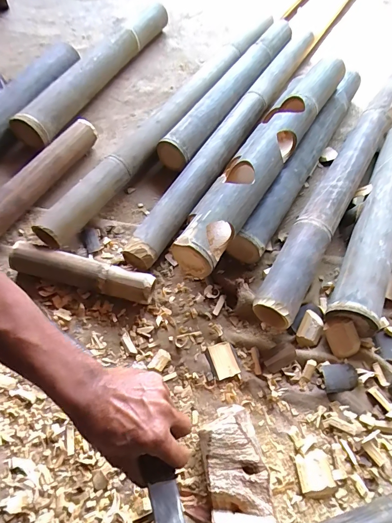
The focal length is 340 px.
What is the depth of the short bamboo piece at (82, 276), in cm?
56.9
